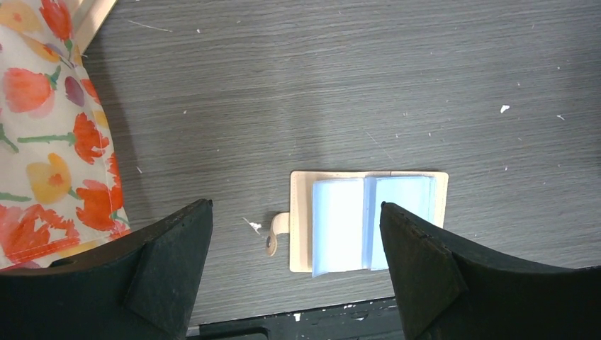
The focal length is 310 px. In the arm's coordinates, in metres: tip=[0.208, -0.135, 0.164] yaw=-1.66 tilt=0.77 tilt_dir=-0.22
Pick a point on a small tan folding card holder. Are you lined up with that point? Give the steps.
Small tan folding card holder: pixel (290, 222)
Going straight down, the gripper lands at: (279, 172)
Offset right in the picture ≈ 0.011 m
Offset up in the picture ≈ -0.051 m
Picture right, in the arm's axes = (cos(yaw), sin(yaw)) = (cos(-1.66), sin(-1.66)) = (-0.089, -0.996)
Picture up, in the arm's axes = (-sin(yaw), cos(yaw)) = (0.996, -0.089)
Move = offset right × picture right + offset up × picture up = 0.011 × (-0.089, -0.996) + (-0.051) × (0.996, -0.089) = (-0.052, -0.006) m
Target = tip + move = (0.208, -0.135) + (-0.052, -0.006) = (0.156, -0.141) m
Distance to move = √((-0.052)² + (-0.006)²) = 0.052 m
Lined up (within 0.02 m)? 0.052 ≥ 0.02, so no
